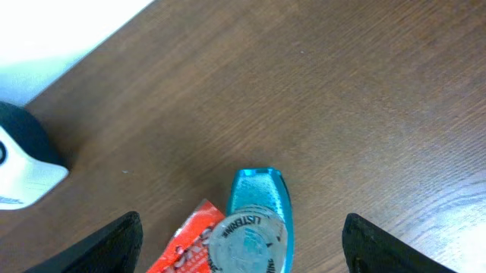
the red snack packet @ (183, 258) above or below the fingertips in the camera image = below
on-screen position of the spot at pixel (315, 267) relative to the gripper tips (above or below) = below
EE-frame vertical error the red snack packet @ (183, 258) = 142 millimeters down
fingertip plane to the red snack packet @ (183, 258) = 100 millimeters
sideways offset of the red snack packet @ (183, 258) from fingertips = 58 millimeters left
